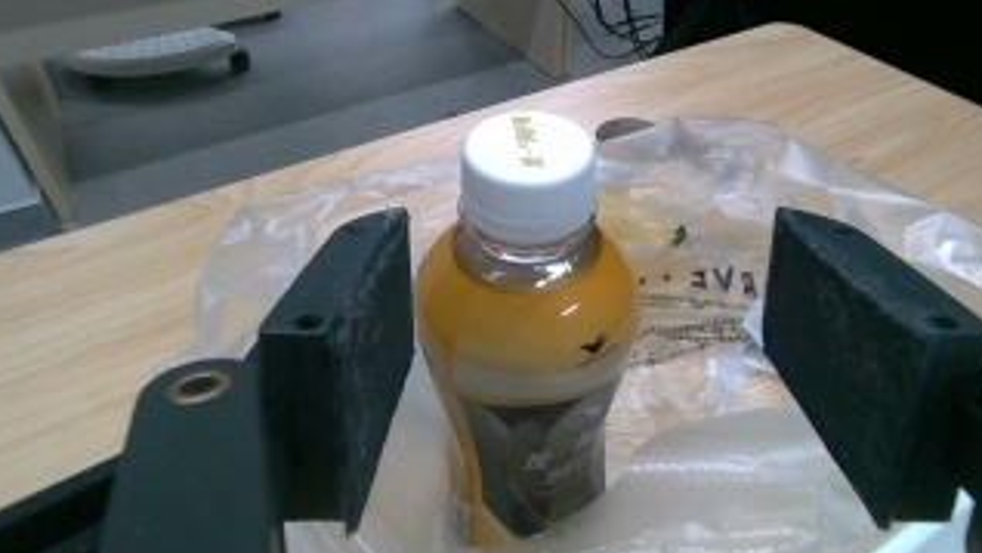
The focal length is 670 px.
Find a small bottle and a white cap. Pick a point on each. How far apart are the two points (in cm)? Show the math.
Small bottle: at (526, 285), depth ≈ 15.3 cm
White cap: at (529, 152), depth ≈ 14.6 cm
Difference across the image ≈ 2.9 cm
Depth difference = 15.3 - 14.6 = 0.7 cm
Straight-line distance = sqrt(difference across the image^2 + depth difference^2) = sqrt(2.9^2 + 0.7^2) = 3.0 cm
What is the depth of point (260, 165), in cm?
146.9
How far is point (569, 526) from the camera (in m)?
0.153
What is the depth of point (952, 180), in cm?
42.0
